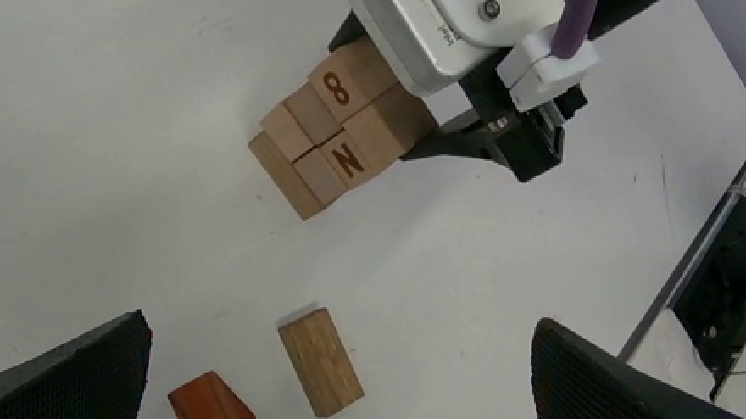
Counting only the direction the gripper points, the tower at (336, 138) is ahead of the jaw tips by 19.0 centimetres.
